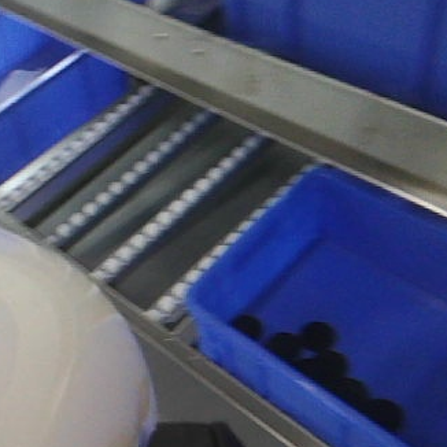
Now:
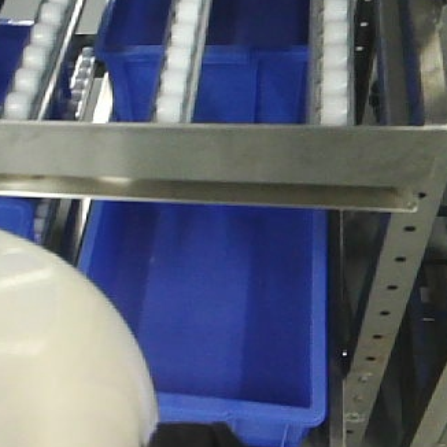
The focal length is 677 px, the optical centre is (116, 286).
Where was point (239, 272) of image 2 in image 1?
[427, 337]
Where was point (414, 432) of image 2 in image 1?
out of view
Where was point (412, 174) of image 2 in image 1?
out of view
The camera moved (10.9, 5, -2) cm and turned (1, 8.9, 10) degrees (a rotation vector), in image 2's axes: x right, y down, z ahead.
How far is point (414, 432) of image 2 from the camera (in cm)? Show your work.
Same point in image 1: out of view, so can't triangulate
Depth: about 99.5 cm
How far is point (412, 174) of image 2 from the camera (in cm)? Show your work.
Same point in image 1: out of view, so can't triangulate
Depth: about 54.0 cm
